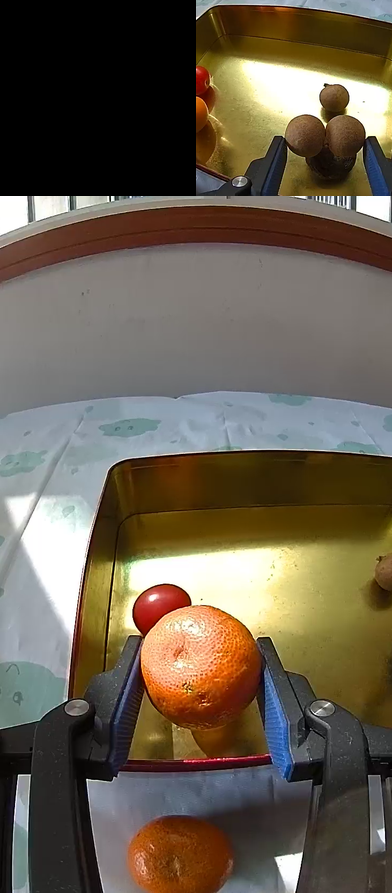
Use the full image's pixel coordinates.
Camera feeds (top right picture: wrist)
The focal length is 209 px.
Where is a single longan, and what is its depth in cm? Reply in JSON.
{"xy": [334, 98], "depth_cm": 17.5}
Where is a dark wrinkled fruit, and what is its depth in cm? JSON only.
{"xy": [331, 165], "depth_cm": 13.3}
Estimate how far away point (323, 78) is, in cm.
21.4
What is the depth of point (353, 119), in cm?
11.7
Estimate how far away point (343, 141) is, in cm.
10.9
